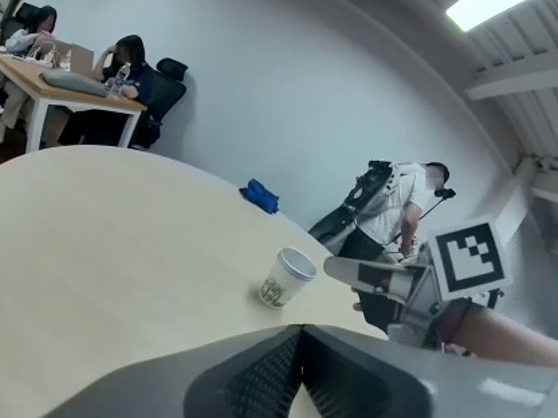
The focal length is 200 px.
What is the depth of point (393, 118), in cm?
162.2
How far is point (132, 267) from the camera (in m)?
0.216
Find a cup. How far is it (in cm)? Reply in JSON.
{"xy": [283, 279], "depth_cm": 31.1}
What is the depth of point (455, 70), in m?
1.345
